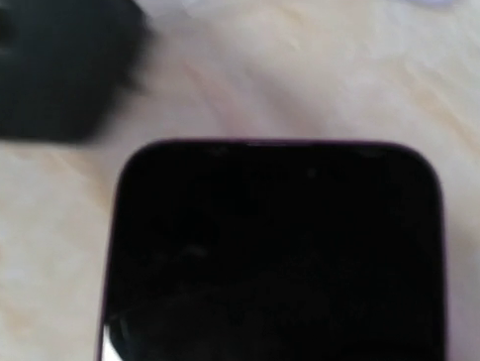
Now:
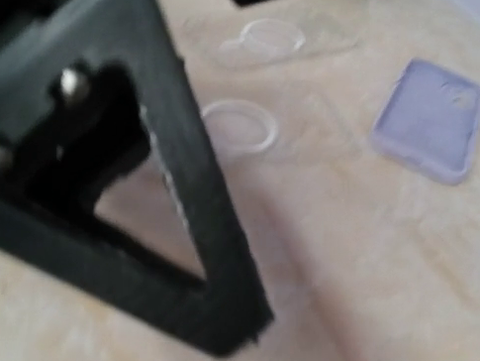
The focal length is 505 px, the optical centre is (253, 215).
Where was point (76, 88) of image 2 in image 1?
out of view
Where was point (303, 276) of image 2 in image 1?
hidden
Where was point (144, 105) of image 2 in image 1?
moved
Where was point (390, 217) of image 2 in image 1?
[365, 59]
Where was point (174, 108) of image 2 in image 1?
moved
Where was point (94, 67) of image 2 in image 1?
moved
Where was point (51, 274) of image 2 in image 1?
moved
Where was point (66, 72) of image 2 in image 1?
out of view
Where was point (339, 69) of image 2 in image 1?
out of view
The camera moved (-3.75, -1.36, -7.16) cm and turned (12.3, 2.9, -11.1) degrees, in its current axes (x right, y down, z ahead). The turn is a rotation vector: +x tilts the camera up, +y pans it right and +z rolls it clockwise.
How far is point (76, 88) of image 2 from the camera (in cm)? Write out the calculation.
In image 1: out of view, so can't triangulate
Estimated depth ≈ 9.1 cm
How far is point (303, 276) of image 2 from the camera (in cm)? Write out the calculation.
In image 1: hidden, so can't triangulate
Estimated depth ≈ 26.8 cm
